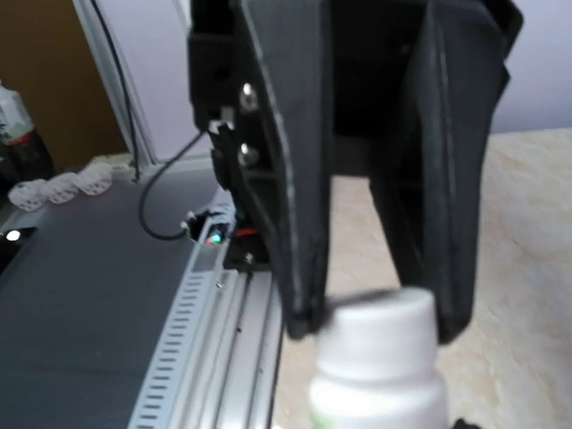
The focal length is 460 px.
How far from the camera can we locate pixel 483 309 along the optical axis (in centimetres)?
41.5

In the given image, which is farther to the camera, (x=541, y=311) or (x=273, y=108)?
(x=541, y=311)

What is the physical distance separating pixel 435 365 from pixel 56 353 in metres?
0.499

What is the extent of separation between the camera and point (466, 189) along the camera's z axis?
9.1 cm

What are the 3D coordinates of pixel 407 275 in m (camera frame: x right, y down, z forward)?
(0.032, 0.016, 0.115)

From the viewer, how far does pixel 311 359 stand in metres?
0.412

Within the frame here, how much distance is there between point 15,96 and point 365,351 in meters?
0.909

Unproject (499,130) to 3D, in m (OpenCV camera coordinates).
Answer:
(0.370, -0.143, 0.726)

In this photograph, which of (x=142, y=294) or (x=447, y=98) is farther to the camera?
(x=142, y=294)

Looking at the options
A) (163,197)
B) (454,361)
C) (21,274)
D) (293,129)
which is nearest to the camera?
(293,129)

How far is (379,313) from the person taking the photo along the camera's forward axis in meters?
0.081

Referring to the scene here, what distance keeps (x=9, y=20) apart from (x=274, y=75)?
145.0 centimetres

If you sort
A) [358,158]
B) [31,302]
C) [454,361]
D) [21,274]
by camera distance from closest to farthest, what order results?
[358,158] → [454,361] → [31,302] → [21,274]

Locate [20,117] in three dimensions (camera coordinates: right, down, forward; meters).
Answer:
(-0.502, -0.186, 0.793)

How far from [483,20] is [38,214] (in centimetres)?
80.8

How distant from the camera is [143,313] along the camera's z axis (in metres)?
0.504

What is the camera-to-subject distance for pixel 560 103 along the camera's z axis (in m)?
0.681

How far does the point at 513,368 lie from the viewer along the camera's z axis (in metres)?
0.356

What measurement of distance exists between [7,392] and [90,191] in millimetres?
403

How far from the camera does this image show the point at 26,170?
833 millimetres

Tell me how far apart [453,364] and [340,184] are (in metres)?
0.328

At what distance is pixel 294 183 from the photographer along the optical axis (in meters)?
0.089

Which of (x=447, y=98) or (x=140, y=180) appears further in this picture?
(x=140, y=180)
